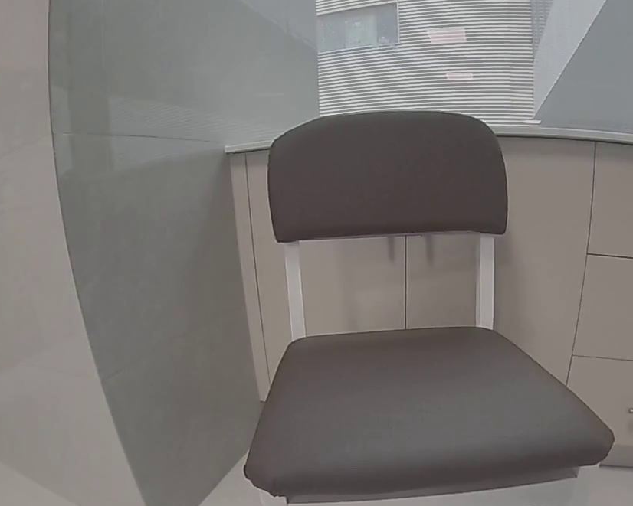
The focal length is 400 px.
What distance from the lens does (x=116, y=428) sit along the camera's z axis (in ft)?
2.061

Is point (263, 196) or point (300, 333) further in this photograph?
point (263, 196)

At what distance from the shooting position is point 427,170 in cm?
62.3

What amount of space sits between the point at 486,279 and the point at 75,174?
27.44 inches

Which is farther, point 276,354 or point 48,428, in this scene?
point 276,354

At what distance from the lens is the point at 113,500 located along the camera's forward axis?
2.310ft

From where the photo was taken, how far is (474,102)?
1.367 meters

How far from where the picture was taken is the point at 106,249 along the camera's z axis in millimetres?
637

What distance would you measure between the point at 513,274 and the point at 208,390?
0.723 metres

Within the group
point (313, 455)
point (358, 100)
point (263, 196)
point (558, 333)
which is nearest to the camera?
point (313, 455)

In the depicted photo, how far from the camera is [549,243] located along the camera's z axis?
0.721m

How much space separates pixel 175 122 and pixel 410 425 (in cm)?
71.3

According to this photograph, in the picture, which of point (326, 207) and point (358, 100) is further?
point (358, 100)

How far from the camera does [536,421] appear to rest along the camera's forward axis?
0.334 m

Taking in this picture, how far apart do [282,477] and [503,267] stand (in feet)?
2.105

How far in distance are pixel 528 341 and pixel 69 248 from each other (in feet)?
2.891

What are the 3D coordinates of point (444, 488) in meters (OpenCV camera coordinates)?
(0.122, 0.225, 0.324)

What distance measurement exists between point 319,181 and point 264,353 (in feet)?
1.886

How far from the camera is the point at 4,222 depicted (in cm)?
63.3

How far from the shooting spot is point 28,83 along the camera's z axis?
21.39 inches

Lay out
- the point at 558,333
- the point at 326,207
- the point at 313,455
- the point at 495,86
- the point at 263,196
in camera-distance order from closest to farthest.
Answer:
the point at 313,455 < the point at 326,207 < the point at 558,333 < the point at 263,196 < the point at 495,86

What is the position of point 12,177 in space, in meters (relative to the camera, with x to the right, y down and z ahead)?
(-0.514, -0.149, 0.600)

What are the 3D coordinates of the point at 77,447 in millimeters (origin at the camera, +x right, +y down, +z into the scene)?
(-518, 381, 704)
